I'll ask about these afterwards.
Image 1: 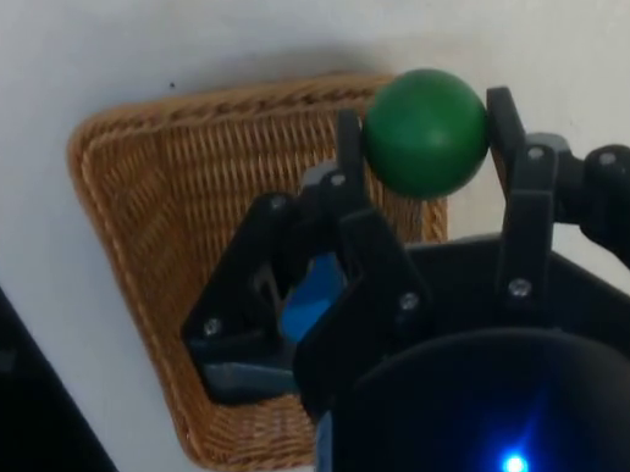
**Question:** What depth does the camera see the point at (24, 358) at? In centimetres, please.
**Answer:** 169.8cm.

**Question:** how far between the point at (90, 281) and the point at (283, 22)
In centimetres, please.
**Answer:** 23.5cm.

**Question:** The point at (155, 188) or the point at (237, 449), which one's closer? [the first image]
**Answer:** The point at (155, 188).

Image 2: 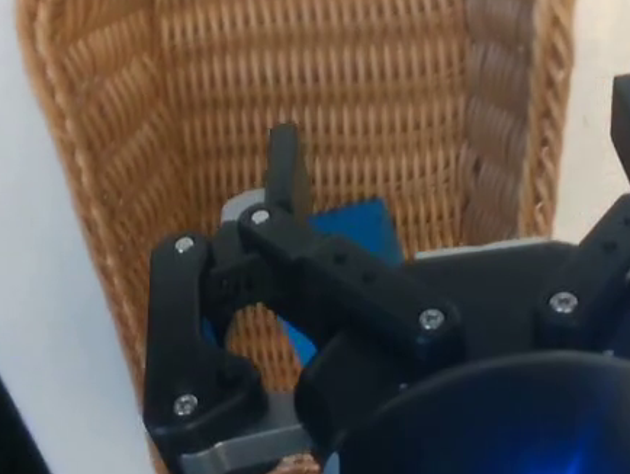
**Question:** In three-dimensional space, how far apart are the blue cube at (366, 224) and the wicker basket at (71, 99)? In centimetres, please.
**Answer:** 13.1cm.

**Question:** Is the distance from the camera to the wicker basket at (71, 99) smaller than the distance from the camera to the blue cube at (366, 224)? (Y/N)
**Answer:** Y.

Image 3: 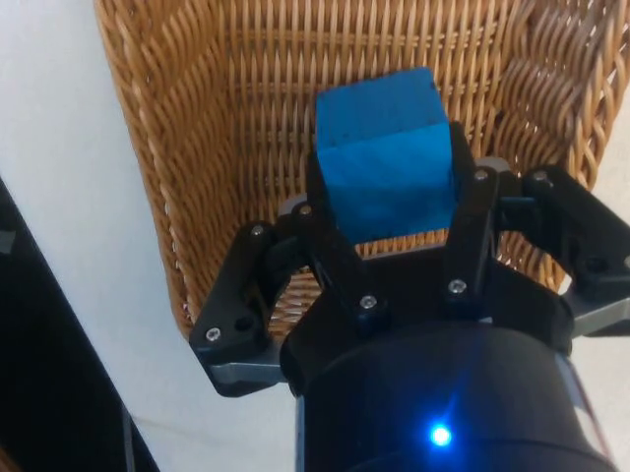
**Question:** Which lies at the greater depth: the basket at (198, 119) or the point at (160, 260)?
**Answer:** The point at (160, 260).

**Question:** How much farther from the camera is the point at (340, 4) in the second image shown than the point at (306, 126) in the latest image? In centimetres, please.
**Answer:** 6.3cm.

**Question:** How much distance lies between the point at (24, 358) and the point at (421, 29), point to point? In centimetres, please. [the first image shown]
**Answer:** 153.0cm.

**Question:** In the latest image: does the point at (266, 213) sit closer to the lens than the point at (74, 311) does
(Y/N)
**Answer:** Y.

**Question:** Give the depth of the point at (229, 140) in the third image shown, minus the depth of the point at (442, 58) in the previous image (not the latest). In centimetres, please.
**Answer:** -6.0cm.

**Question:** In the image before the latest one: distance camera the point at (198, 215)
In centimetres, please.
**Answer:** 41.4cm.

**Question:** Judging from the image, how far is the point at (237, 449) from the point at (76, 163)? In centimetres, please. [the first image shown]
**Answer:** 25.6cm.

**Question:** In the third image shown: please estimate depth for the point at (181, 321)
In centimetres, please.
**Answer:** 31.3cm.

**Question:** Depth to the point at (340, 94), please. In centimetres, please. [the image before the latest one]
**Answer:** 37.0cm.

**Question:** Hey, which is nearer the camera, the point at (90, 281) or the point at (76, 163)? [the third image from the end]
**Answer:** The point at (76, 163).

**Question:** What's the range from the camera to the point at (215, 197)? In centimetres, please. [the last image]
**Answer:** 29.6cm.

